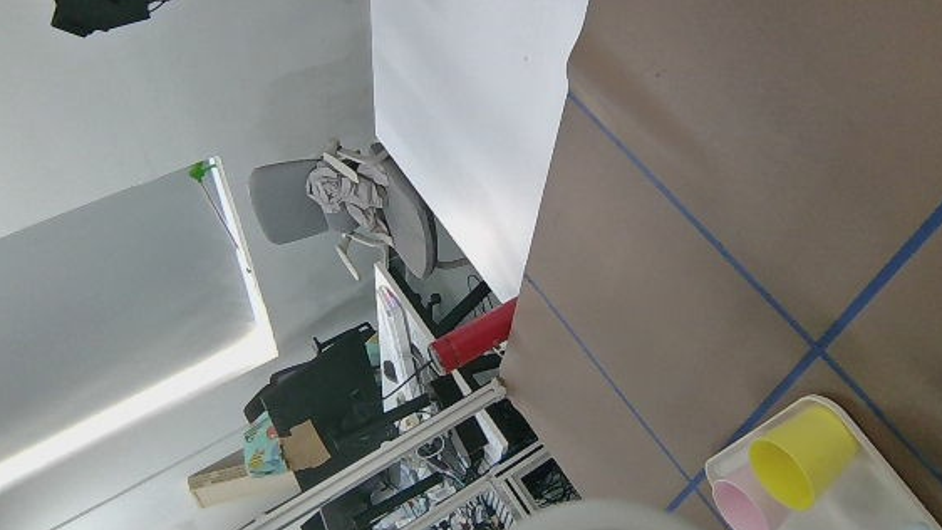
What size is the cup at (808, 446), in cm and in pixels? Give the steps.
True size ≈ 9.8 cm
Endpoints: (766, 490), (838, 417)
Size in pixels = sqrt((838 - 766)^2 + (490 - 417)^2) = 103 px
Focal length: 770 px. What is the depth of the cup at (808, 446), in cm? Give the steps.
Distance = focal length * true size / size in pixels = 770 * 9.8 / 103 = 73.3 cm
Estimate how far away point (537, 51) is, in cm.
113.3
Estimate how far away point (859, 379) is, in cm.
71.5
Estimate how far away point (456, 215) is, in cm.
164.7
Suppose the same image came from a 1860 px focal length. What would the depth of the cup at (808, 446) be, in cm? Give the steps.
Distance = focal length * true size / size in pixels = 1860 * 9.8 / 103 = 177.0 cm
